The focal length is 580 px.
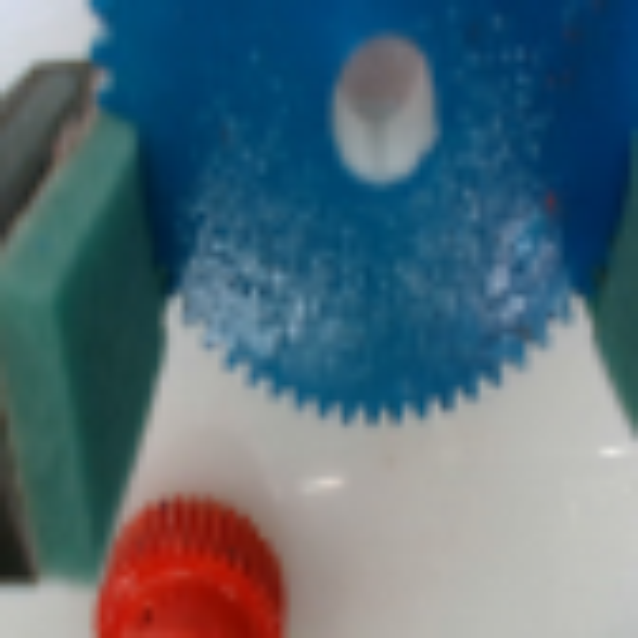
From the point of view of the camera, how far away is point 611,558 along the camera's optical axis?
0.353 m

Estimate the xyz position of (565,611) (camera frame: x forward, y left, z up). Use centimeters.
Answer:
(36.9, -17.5, -21.1)

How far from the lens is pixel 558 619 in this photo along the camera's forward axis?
0.372 meters

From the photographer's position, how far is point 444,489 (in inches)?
12.70

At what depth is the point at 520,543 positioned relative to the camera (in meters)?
0.342

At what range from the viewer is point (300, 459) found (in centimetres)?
31.4

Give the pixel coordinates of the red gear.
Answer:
[186, 581]

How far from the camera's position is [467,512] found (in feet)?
1.080

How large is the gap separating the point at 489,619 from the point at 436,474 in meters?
0.143

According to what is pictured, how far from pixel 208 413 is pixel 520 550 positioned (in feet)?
0.712

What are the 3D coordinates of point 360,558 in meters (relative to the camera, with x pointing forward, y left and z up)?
(0.337, -0.023, -0.147)

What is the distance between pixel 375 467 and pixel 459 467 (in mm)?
49

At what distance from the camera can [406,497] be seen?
32.3 cm

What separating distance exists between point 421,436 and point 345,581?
4.51 inches

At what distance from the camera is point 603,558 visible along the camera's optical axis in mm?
352
